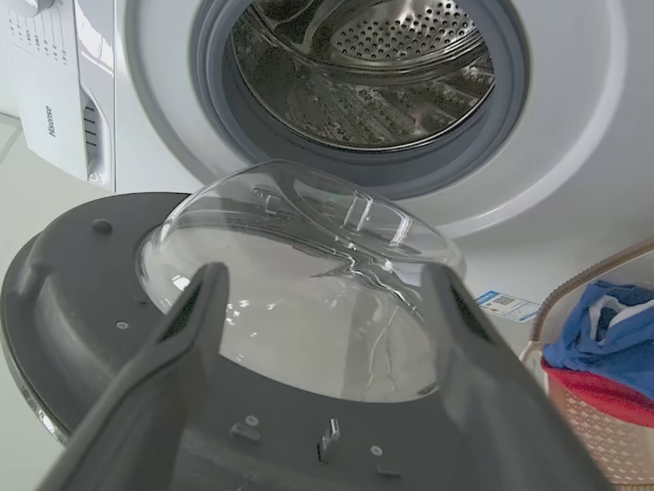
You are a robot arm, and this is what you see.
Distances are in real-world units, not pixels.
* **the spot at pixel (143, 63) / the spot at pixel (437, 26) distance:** 0.53 m
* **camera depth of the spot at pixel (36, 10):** 0.46 m
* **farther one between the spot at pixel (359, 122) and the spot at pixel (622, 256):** the spot at pixel (359, 122)
